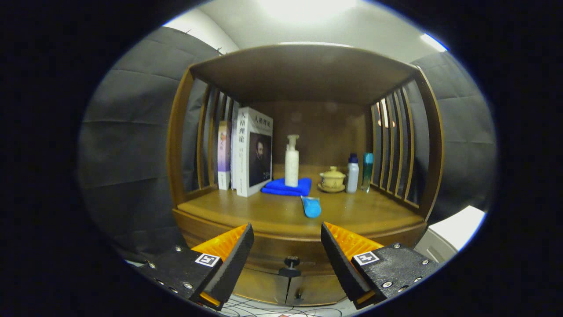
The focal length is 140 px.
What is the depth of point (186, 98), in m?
0.236
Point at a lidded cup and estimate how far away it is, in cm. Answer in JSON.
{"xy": [332, 179], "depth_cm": 39.7}
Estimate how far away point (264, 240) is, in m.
0.197
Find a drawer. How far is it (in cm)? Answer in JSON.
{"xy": [281, 254], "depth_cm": 19.5}
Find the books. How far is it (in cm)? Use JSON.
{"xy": [246, 152], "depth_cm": 34.8}
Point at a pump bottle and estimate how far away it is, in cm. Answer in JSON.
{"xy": [291, 161], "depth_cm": 43.1}
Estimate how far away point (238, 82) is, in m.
0.333
